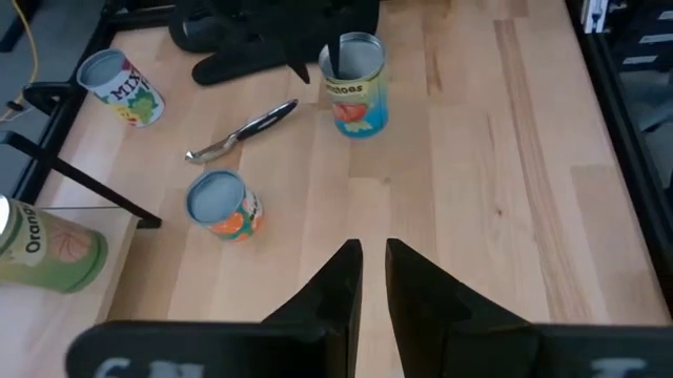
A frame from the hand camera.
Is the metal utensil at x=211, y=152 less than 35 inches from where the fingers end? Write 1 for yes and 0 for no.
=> 1
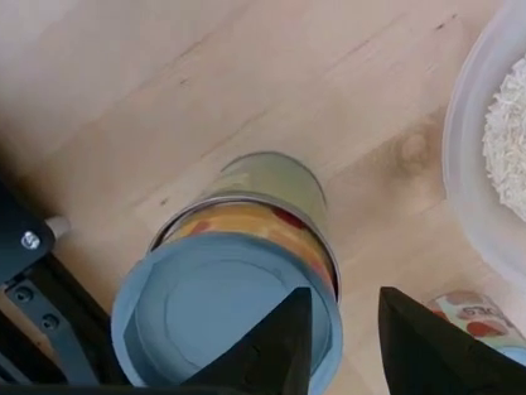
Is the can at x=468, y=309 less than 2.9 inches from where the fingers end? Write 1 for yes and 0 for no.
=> 0
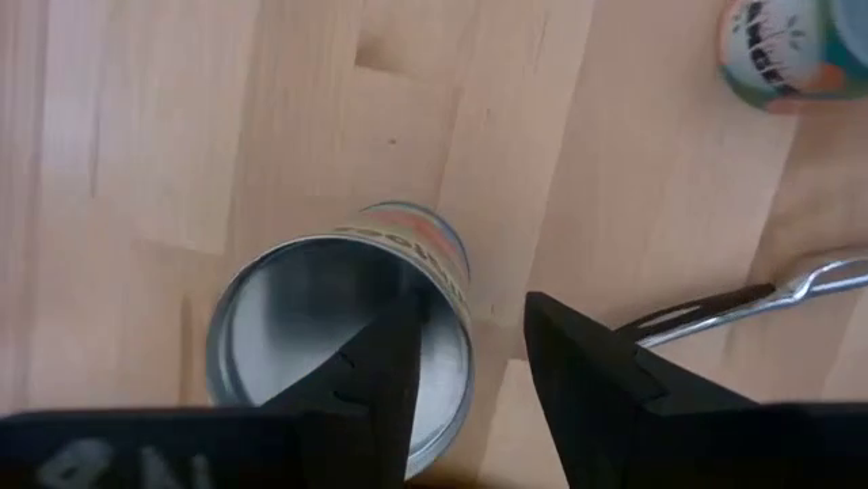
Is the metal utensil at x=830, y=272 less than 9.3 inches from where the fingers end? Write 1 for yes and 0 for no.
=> 1
